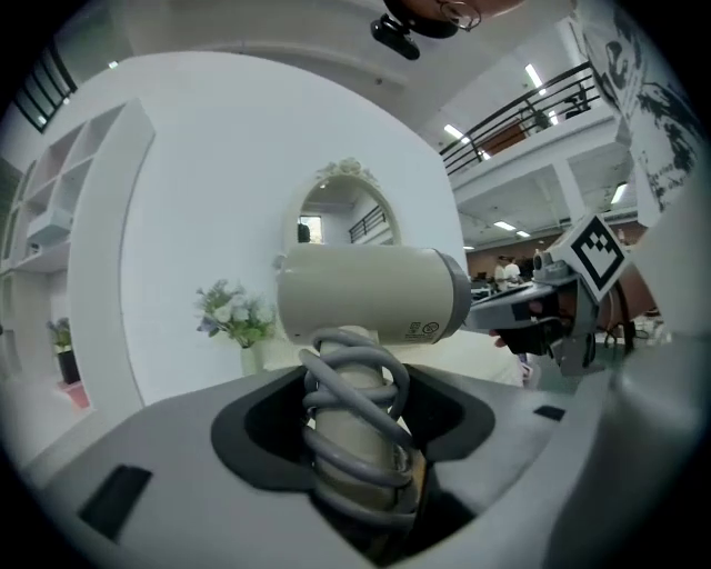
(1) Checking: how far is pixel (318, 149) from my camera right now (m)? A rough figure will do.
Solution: 0.62 meters
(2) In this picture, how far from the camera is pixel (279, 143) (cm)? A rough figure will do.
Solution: 54 centimeters
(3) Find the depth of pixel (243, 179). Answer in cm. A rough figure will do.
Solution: 48 centimeters
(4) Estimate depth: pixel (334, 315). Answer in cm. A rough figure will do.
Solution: 10 centimeters
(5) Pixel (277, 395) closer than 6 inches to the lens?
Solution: Yes
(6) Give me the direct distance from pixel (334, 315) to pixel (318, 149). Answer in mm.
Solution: 817 millimeters
